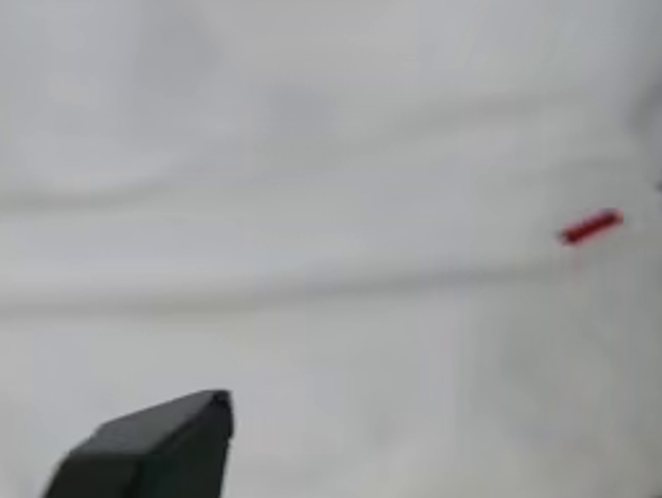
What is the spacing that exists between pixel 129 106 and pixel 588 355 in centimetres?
13.3

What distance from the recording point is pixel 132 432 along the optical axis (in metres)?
0.088

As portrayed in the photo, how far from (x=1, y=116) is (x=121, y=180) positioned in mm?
43

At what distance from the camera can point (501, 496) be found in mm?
209

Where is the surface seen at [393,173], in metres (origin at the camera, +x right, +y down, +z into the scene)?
(0.015, -0.017, 0.236)

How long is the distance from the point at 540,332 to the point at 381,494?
0.050 m

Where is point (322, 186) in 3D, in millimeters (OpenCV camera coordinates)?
(-2, -15, 242)

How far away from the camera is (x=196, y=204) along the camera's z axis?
0.829 ft

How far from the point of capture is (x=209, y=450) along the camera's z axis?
0.317 feet

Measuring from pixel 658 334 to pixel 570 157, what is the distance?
44 millimetres

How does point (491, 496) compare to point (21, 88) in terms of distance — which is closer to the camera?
point (491, 496)

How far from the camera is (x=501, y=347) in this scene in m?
0.217

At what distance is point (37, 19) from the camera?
0.285 meters

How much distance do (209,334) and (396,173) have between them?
0.192ft

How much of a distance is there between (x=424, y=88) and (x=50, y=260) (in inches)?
4.12

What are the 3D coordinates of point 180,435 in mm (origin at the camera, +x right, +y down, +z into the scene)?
(-13, 16, 88)

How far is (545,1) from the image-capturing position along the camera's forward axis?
0.764 feet

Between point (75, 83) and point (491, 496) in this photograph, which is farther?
point (75, 83)

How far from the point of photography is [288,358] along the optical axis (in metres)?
0.234

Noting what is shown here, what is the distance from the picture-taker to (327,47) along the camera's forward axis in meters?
0.250
